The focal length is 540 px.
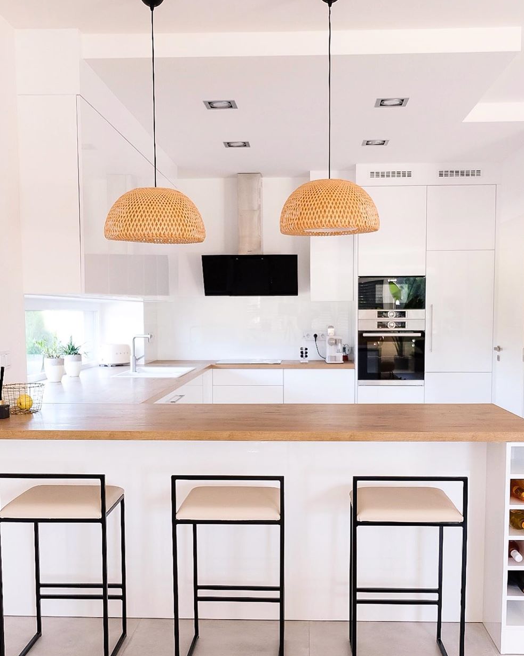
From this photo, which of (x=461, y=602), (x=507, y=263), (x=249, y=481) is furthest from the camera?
(x=507, y=263)

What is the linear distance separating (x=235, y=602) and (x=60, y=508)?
96cm

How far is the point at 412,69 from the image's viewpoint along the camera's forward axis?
9.08ft

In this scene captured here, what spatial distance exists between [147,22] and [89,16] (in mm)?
265

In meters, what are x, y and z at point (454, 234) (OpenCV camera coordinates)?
(1.69, -0.82, 4.72)

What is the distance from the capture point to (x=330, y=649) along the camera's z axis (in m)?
2.22

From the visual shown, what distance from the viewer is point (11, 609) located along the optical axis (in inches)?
98.3

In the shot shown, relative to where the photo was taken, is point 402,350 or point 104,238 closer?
point 104,238

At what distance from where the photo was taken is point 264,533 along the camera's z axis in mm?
2442

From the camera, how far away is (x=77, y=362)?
160 inches

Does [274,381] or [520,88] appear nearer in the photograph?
[520,88]

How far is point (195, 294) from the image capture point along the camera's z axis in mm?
5333

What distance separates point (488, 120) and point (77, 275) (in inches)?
112

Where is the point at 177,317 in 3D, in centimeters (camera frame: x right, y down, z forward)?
(-84, -10, 546)

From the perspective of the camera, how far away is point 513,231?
4.36 metres

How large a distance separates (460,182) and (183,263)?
2.64m

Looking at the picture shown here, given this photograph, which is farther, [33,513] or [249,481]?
[249,481]

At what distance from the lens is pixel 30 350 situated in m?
3.93

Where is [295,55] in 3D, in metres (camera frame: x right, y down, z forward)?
(0.16, -1.33, 2.65)

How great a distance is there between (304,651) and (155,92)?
2.88 meters

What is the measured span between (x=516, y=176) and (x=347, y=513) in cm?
327

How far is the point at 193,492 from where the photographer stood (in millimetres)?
2131

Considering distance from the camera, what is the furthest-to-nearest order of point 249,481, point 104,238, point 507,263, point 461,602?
point 507,263, point 104,238, point 249,481, point 461,602
